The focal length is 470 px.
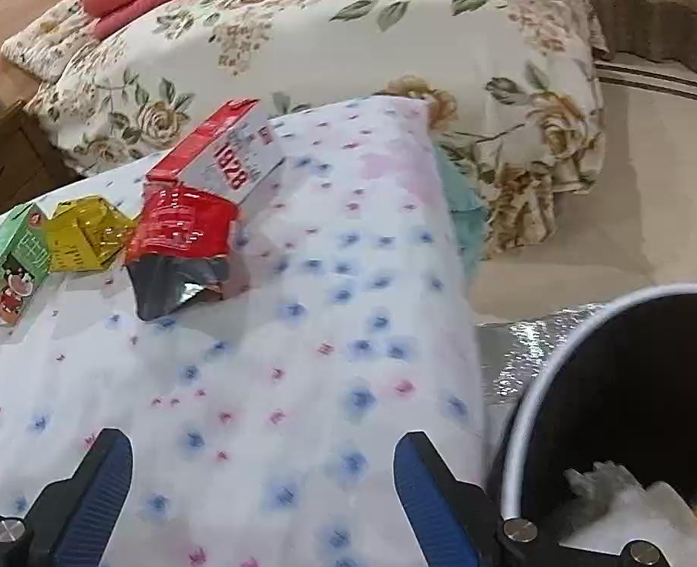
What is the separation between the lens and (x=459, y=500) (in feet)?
0.290

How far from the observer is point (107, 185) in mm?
373

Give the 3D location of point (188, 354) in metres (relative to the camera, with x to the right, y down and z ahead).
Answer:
(-0.074, 0.033, 0.210)

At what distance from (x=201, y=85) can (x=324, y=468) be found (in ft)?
3.105

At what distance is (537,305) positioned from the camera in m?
0.786

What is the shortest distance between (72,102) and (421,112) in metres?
1.149

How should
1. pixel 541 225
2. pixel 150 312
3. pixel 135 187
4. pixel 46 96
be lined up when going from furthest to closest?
pixel 46 96 → pixel 541 225 → pixel 135 187 → pixel 150 312

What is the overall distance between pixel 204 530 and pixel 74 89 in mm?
1329

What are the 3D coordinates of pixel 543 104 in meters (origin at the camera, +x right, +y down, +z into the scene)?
(0.307, -0.271, 0.641)

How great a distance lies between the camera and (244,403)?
0.183 metres

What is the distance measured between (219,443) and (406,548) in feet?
0.276

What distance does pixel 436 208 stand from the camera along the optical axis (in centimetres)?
26.2

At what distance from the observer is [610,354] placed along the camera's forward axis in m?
0.204

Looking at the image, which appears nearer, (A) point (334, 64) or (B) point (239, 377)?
(B) point (239, 377)

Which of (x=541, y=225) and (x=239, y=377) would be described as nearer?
(x=239, y=377)

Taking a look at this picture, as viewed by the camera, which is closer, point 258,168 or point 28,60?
point 258,168

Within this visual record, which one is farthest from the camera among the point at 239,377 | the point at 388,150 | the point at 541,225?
the point at 541,225

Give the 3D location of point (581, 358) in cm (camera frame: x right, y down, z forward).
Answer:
(10.8, 3.1, 19.5)

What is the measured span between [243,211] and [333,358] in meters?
0.135

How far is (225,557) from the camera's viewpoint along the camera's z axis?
13.8cm

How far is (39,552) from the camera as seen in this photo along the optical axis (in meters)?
0.058

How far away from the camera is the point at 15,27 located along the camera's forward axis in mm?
1166

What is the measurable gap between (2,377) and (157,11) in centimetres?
113.7
